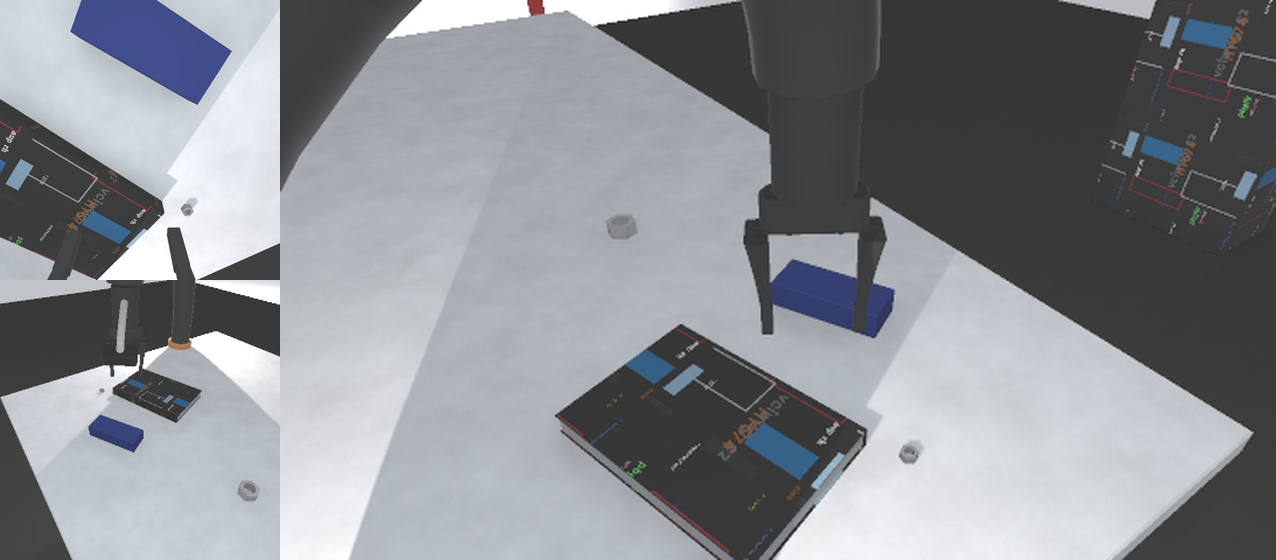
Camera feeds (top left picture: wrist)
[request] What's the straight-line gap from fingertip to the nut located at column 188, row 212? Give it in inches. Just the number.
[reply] 4.9
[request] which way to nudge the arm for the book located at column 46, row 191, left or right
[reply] left
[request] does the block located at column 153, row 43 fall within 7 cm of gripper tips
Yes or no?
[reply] no
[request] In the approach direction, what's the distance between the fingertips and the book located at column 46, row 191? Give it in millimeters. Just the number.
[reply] 63
